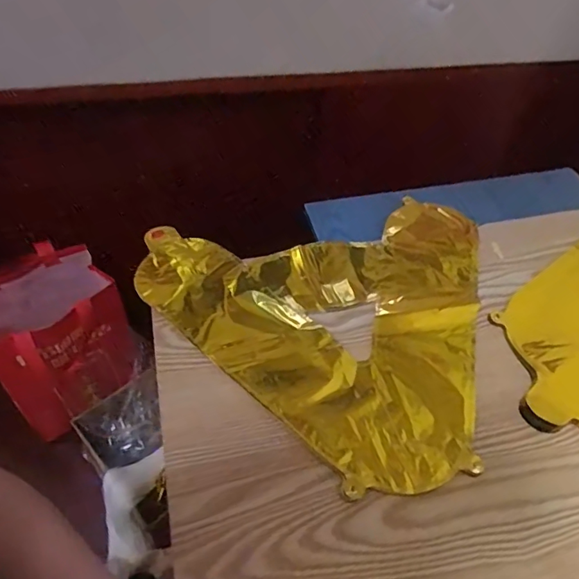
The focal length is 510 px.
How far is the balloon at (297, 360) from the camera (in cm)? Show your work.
Endpoints: (135, 286), (477, 286)
Real size ≈ 34.3 cm
Size in the image = 477 - 135 = 342 px
Distance from the camera = focal length · real size / size in the image = 510 · 34.3 / 342 = 51.1 cm
